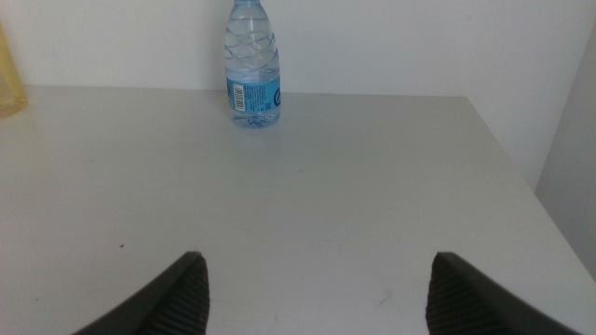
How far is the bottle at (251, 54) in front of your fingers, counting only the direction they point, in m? Looks like 0.403 meters.
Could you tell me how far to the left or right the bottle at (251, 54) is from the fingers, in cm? Around 6.0 centimeters to the left.
